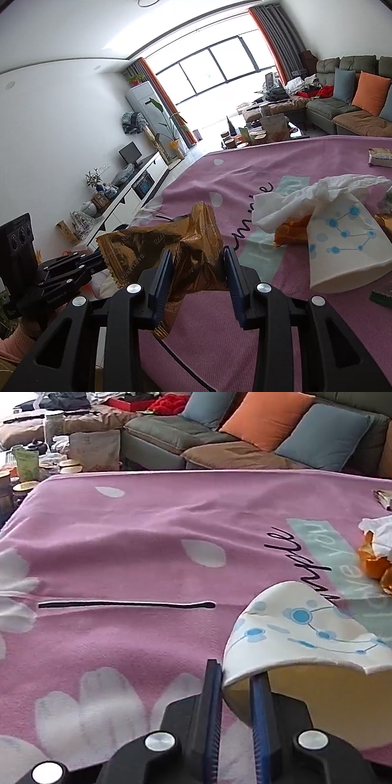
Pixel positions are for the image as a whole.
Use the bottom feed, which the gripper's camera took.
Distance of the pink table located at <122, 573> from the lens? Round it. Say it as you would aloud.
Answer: twenty-four centimetres
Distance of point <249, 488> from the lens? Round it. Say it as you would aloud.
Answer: thirty-eight centimetres
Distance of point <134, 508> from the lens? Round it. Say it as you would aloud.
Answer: thirty-three centimetres
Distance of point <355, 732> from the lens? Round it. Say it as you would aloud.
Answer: thirteen centimetres
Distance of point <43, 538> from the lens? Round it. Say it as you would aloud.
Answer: twenty-six centimetres
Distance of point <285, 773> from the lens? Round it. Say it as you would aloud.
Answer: seven centimetres
